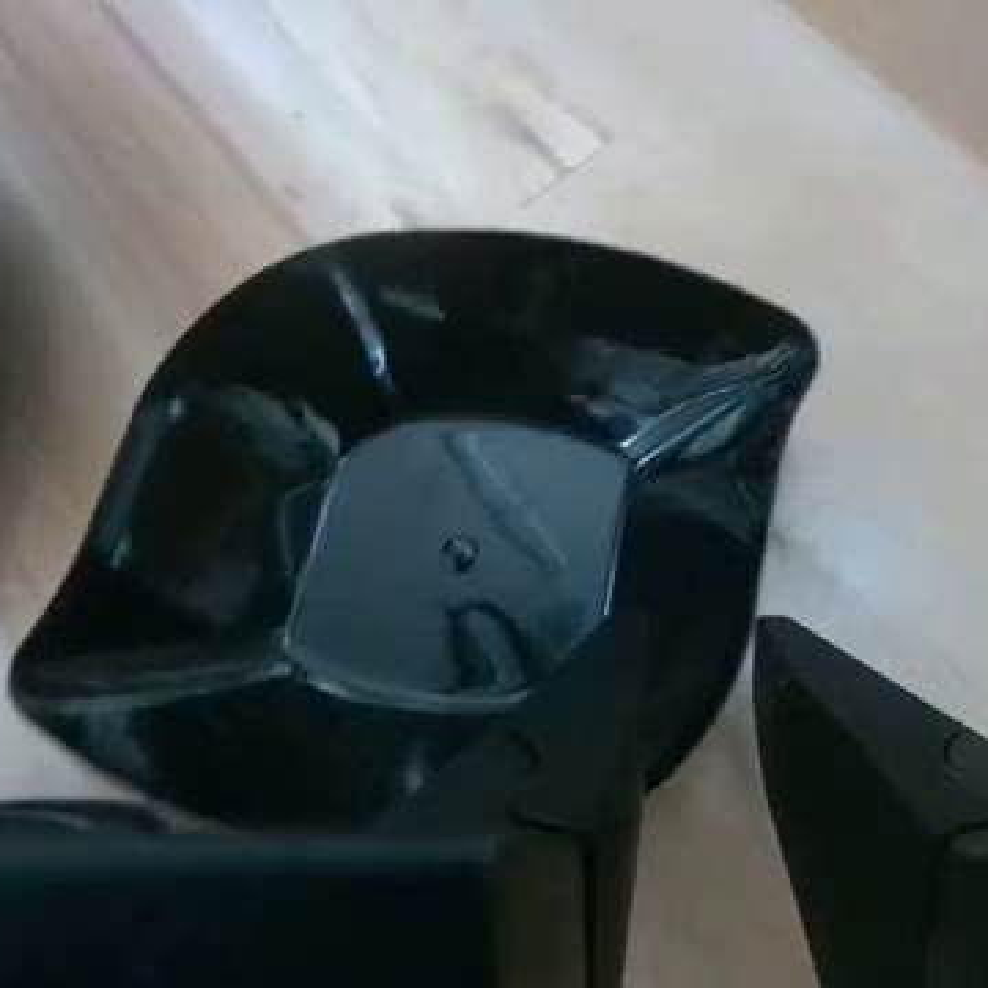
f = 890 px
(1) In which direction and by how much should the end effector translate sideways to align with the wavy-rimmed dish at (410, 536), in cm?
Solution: left by 3.8 centimetres
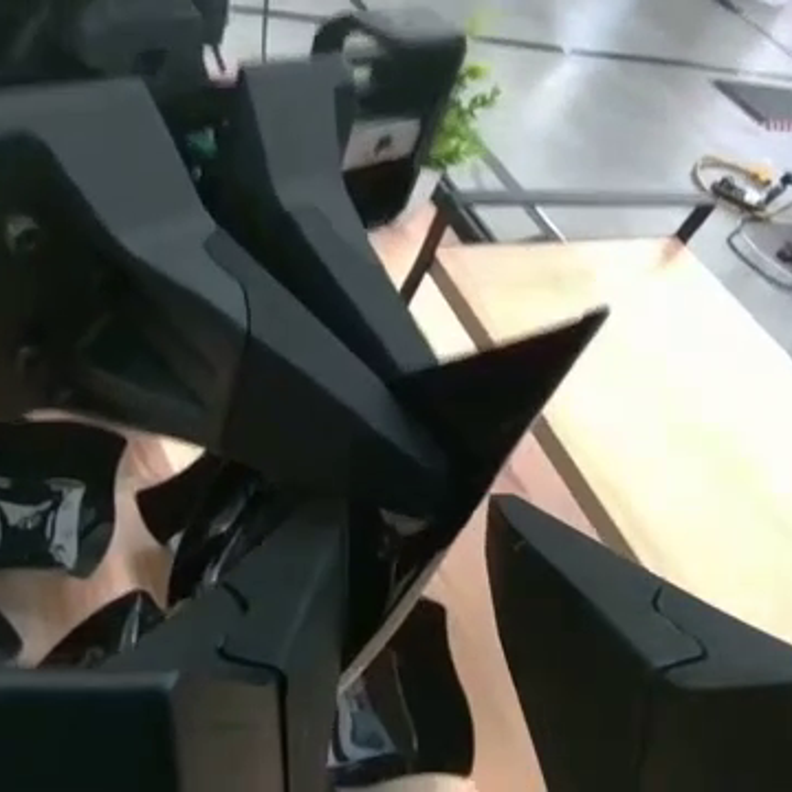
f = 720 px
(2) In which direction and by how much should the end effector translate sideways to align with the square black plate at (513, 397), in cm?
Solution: right by 1.1 centimetres
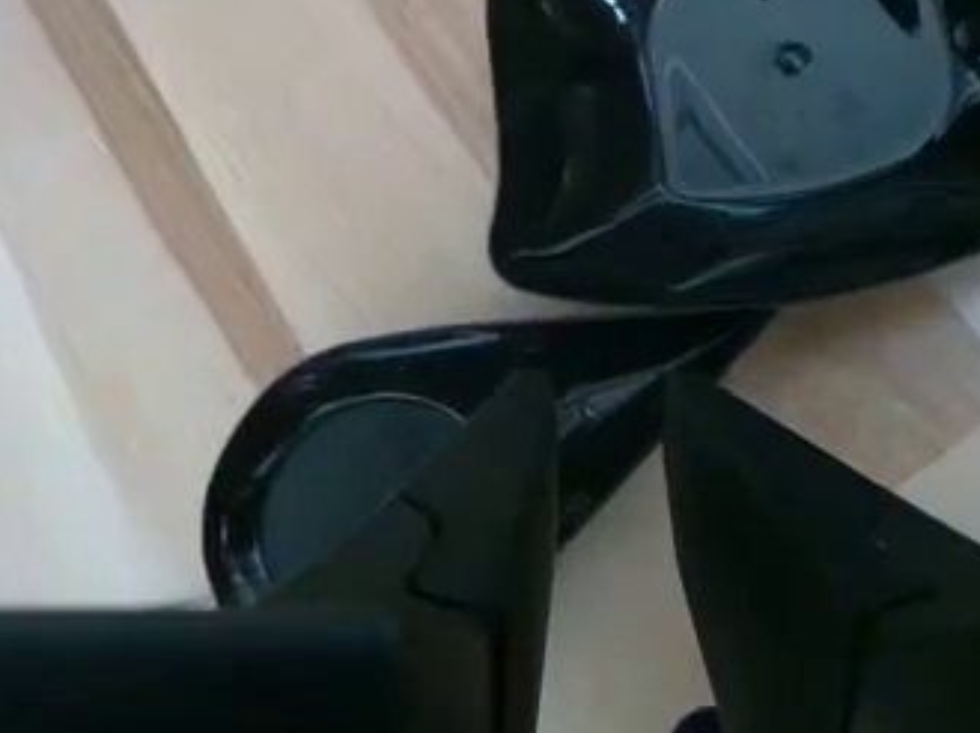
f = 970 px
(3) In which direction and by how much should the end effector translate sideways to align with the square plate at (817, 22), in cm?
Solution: right by 3.1 centimetres
